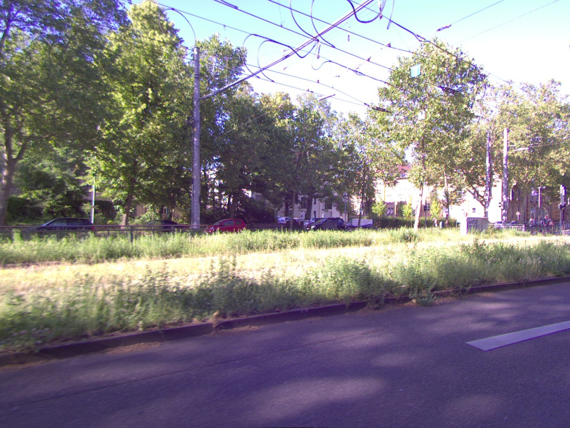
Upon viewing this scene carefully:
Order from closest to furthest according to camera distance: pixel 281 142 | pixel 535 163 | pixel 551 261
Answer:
pixel 551 261, pixel 281 142, pixel 535 163

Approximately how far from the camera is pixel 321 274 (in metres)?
5.75

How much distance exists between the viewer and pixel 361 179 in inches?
1236

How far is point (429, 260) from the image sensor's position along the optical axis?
7607 millimetres

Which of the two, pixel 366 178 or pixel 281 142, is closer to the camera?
pixel 281 142

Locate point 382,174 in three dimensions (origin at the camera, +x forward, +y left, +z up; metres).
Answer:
(29.62, -8.30, 3.19)

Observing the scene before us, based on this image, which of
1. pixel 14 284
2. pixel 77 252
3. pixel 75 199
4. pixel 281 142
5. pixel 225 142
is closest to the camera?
pixel 14 284

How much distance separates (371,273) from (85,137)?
58.5ft

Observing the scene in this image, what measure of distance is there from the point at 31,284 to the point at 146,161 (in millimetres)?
25287

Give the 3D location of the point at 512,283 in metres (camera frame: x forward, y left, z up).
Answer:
(7.05, -4.68, -1.36)

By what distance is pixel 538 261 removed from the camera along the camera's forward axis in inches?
320

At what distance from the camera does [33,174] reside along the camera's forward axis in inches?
1359

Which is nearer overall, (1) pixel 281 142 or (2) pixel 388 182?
(1) pixel 281 142

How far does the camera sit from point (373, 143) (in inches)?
1186

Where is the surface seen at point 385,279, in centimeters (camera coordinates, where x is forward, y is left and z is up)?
(599, -174, -109)

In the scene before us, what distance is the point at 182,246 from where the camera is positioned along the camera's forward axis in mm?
11920

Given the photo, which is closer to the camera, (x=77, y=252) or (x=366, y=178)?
(x=77, y=252)

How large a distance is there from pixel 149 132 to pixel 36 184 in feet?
49.3

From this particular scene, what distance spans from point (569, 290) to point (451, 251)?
2.26m

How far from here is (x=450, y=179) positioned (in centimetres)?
4126

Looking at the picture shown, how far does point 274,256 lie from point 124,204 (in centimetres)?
2617

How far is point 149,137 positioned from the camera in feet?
98.2

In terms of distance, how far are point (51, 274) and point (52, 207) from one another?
32.2m
